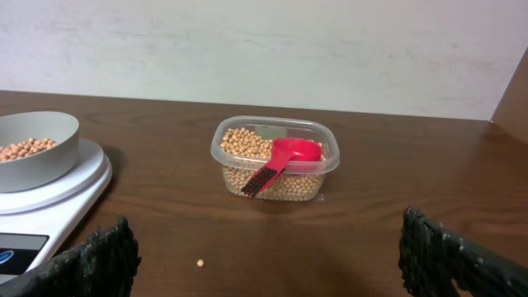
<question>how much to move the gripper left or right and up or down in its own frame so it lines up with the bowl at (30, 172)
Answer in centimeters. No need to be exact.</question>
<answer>It's 23 cm left and 6 cm down in the gripper's frame.</answer>
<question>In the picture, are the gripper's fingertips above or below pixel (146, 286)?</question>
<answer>In the picture, the gripper's fingertips are above pixel (146, 286).</answer>
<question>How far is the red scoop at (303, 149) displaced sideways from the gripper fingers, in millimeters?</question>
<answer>Should be 52 mm right.</answer>
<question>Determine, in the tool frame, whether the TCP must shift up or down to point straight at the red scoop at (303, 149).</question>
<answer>Move down.</answer>
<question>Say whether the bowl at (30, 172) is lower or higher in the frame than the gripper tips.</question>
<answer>The bowl at (30, 172) is higher in the frame.</answer>
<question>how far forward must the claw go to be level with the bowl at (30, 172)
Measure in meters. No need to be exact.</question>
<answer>Something like 0.16 m.</answer>
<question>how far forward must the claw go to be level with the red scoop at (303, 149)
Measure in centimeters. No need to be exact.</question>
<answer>24 cm or so.</answer>
